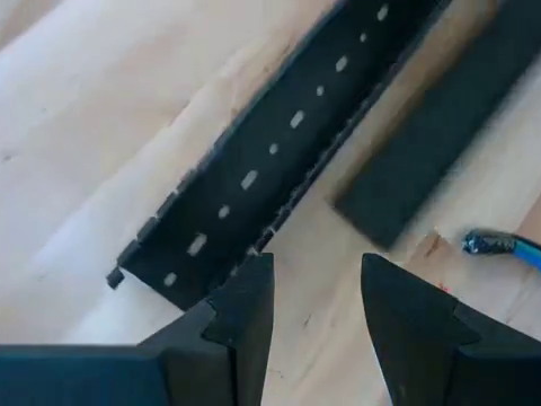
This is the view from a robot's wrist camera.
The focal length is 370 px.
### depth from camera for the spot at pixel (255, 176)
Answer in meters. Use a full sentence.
In camera coordinates, the spot at pixel (255, 176) has a depth of 0.223 m.

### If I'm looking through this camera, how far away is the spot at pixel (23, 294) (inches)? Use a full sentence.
Along the camera's viewing axis, the spot at pixel (23, 294) is 7.9 in out.

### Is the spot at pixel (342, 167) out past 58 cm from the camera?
no

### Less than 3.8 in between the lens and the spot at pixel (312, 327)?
no

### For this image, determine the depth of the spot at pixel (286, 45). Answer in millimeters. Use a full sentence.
In this image, the depth of the spot at pixel (286, 45) is roughly 237 mm.

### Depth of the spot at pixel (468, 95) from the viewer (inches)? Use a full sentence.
In this image, the depth of the spot at pixel (468, 95) is roughly 10.4 in.

